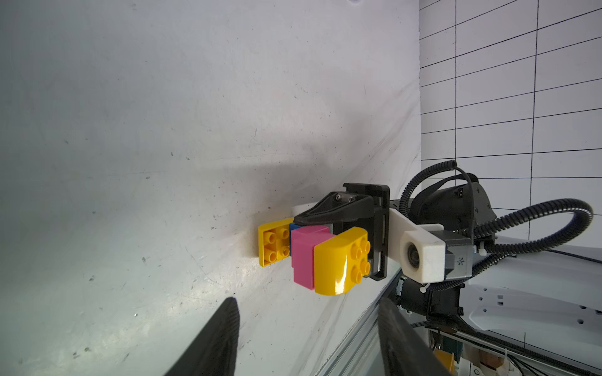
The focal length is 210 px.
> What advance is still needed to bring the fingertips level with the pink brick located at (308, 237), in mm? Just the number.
72
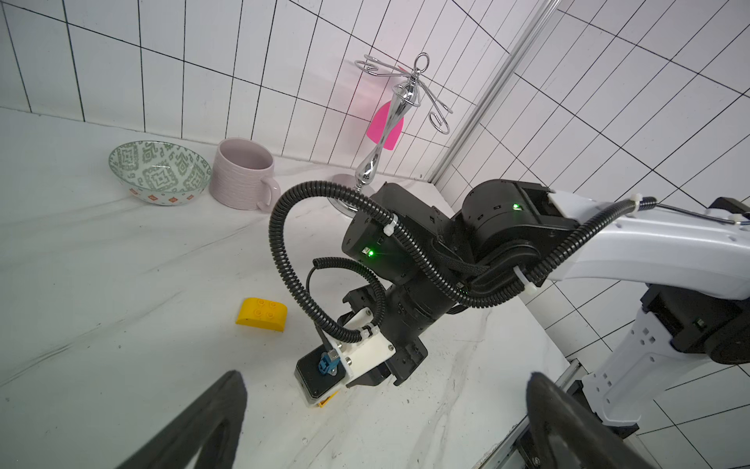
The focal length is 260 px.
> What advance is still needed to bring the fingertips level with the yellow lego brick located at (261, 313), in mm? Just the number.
218
